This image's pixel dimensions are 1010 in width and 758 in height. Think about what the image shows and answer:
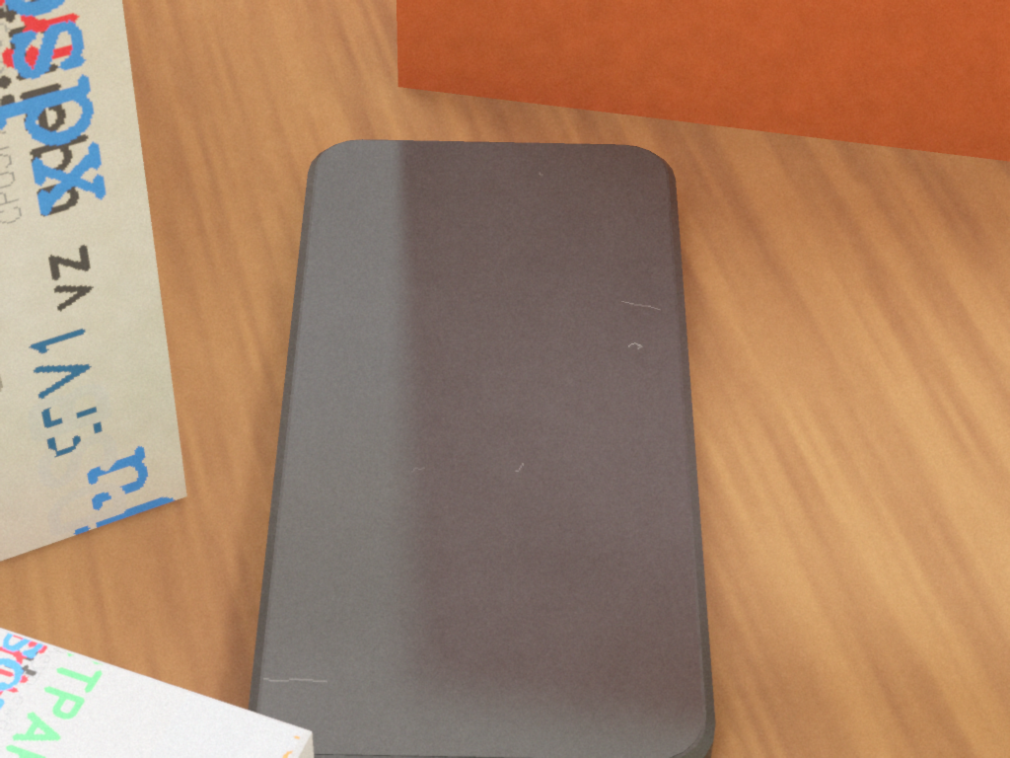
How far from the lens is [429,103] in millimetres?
433

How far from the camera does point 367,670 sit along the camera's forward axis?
324 millimetres

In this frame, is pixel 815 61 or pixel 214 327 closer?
pixel 214 327

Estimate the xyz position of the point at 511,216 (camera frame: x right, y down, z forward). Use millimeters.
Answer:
(1, -30, 397)

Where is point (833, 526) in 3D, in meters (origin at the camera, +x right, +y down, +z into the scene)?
(0.054, 0.024, 0.356)

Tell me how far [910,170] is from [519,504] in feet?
0.402

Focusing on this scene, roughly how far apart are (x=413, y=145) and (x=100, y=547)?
10.5cm

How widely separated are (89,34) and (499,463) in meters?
0.105

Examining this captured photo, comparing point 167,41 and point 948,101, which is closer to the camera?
point 948,101

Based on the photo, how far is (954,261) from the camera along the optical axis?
40.3 cm

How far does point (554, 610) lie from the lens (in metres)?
0.333

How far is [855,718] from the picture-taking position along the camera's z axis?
0.330m

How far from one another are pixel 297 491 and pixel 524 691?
0.054 metres

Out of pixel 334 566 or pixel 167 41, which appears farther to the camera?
pixel 167 41

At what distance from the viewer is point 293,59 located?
0.442m

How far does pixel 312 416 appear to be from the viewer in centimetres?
36.0

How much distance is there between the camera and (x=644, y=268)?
0.387 metres
